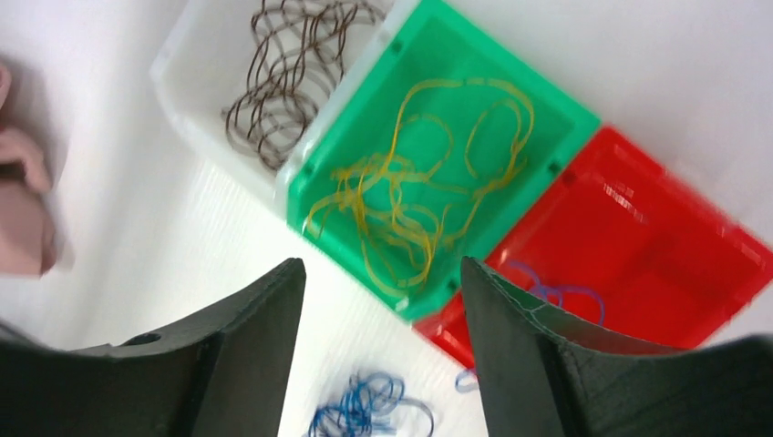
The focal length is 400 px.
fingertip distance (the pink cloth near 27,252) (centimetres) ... 38
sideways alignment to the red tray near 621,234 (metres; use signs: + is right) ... +0.17
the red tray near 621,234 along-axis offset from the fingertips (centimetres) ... 9
